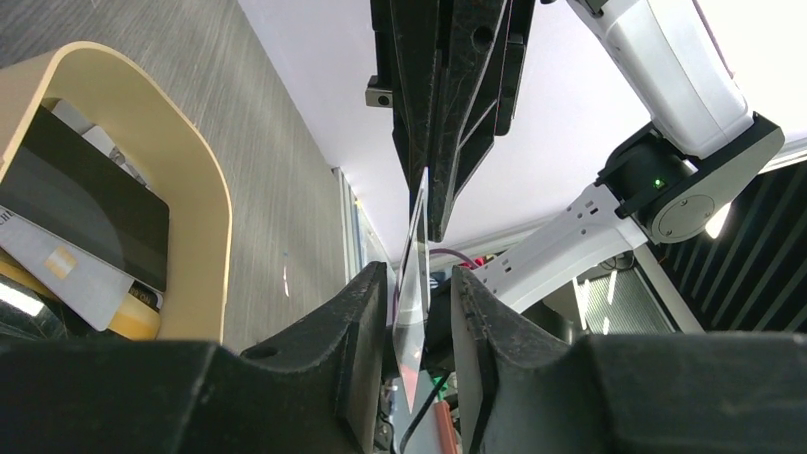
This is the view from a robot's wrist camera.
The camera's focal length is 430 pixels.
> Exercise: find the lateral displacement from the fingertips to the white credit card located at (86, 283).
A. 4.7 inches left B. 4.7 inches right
A.
